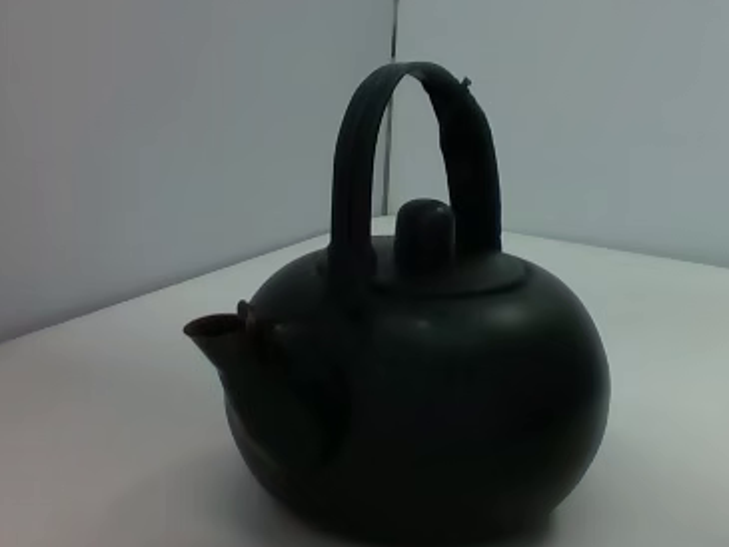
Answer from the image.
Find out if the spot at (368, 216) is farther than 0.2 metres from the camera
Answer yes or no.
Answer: yes
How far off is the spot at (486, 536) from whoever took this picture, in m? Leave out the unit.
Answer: 0.397
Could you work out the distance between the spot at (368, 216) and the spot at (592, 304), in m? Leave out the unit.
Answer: 0.332
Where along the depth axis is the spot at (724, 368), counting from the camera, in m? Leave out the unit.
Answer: 0.593
